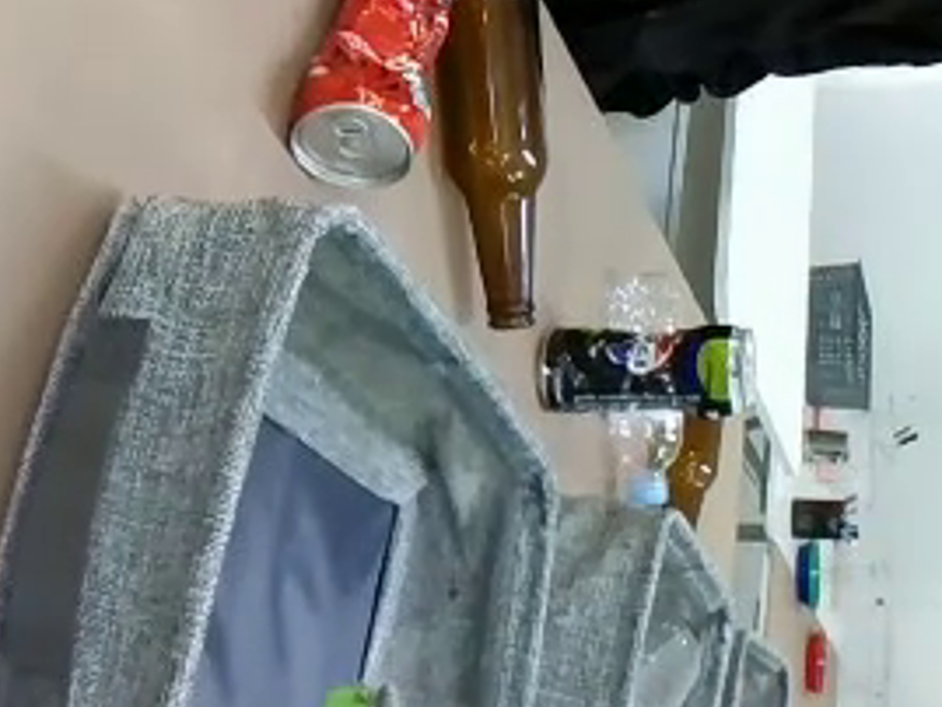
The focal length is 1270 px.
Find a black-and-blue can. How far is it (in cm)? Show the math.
Location: (635, 369)
Edge pixels: (541, 371), (744, 371)
Size in pixels = 744 - 541 = 203 px
Actual size: about 12.7 cm
Distance = focal length * actual size / size in pixels = 1270 * 12.7 / 203 = 79.5 cm
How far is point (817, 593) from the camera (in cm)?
259.9
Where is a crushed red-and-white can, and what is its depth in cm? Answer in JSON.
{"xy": [379, 47], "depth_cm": 51.9}
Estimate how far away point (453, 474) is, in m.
0.603
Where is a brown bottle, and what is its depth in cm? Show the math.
Location: (492, 138)
Edge pixels: (442, 148), (543, 144)
Size in pixels = sqrt((543 - 442)^2 + (148 - 144)^2) = 101 px
Actual size: about 5.4 cm
Distance = focal length * actual size / size in pixels = 1270 * 5.4 / 101 = 67.9 cm
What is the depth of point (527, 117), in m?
0.653
